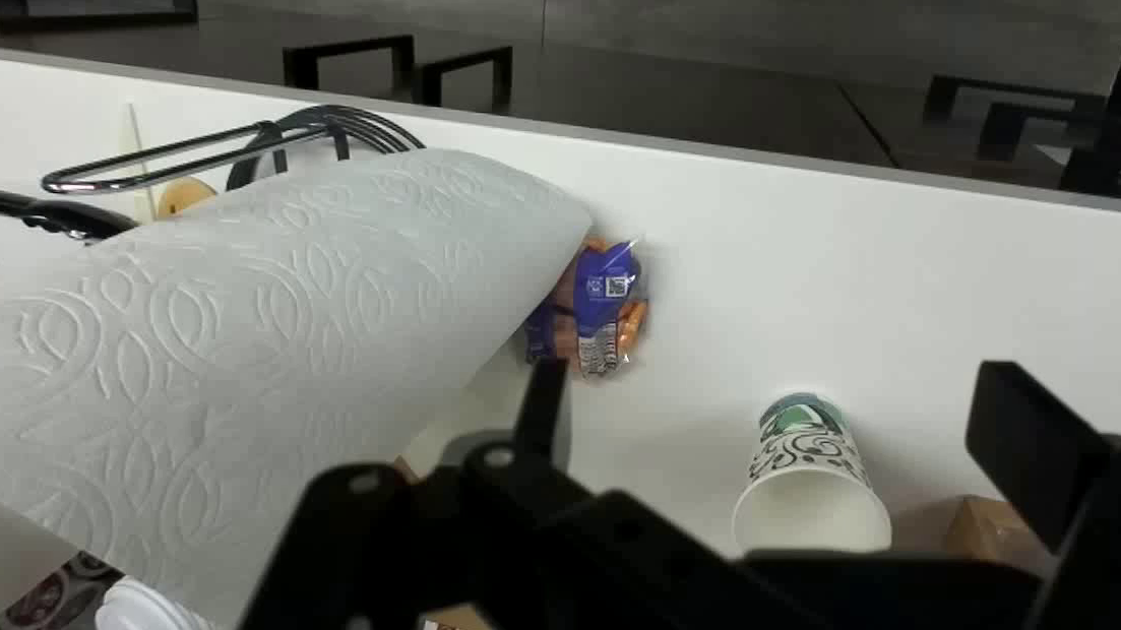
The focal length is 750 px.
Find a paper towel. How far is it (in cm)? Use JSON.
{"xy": [255, 345], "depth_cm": 29.6}
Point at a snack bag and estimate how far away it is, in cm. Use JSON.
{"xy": [603, 306], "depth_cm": 48.9}
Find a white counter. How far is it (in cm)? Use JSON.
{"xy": [936, 284], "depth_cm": 46.7}
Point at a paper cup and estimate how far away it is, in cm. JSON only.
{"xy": [805, 457], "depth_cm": 42.7}
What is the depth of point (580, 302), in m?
0.49
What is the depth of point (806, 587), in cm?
8.9
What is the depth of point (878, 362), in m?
0.49
